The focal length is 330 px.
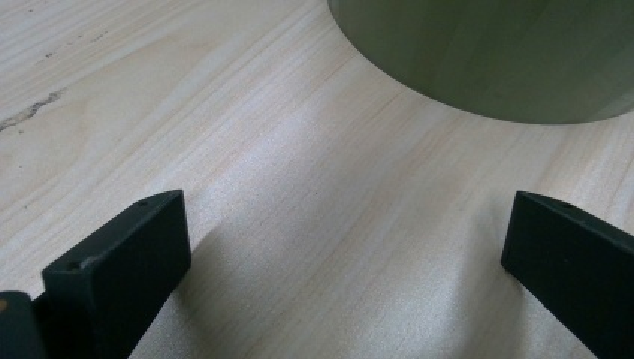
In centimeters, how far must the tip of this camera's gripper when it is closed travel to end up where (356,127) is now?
2.7

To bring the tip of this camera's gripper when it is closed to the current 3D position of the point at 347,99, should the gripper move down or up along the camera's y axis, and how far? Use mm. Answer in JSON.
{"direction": "up", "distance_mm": 38}

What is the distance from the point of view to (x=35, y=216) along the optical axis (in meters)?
0.102

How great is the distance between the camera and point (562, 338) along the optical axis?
0.288 ft

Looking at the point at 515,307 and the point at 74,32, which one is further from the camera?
the point at 74,32

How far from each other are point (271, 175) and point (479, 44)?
0.251 ft

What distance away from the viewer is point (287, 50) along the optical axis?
13.6 centimetres

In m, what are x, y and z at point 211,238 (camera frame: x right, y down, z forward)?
(-0.032, 0.018, 0.100)

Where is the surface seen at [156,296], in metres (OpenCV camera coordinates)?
(-0.035, 0.025, 0.070)

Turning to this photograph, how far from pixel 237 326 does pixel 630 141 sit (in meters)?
0.148

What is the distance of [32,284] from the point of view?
9.3 cm

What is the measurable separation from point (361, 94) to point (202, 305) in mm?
91

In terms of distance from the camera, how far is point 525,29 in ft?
0.288

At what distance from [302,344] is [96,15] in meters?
0.164

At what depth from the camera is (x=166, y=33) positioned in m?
0.141

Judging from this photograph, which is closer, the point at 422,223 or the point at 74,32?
the point at 422,223

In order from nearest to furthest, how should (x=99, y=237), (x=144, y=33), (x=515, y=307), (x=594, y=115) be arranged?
(x=99, y=237)
(x=515, y=307)
(x=594, y=115)
(x=144, y=33)

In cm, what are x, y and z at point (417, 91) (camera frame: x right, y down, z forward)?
(3.9, -3.4, 12.6)

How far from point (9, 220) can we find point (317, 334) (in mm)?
102

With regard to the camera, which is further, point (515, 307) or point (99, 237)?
point (515, 307)

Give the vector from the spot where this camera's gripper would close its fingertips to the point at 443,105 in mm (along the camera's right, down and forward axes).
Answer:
(38, -36, 10)

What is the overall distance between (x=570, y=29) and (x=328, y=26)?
90 millimetres

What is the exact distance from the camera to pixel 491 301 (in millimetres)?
92

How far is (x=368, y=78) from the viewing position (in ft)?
0.424

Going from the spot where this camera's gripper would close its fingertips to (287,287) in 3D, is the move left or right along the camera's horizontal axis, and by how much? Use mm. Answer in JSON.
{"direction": "left", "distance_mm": 18}

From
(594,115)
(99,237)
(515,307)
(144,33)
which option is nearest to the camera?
(99,237)

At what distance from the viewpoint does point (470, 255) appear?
98mm
